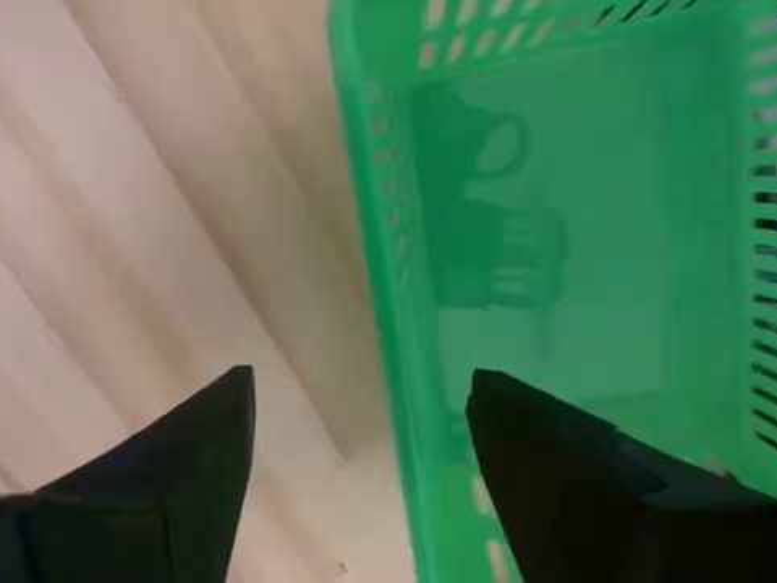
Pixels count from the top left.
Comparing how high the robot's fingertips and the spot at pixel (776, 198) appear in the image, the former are lower.
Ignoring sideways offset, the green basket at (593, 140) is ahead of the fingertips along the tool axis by 66 millimeters.
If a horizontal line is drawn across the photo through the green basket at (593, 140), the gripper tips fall below it.
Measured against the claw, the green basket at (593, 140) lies right.
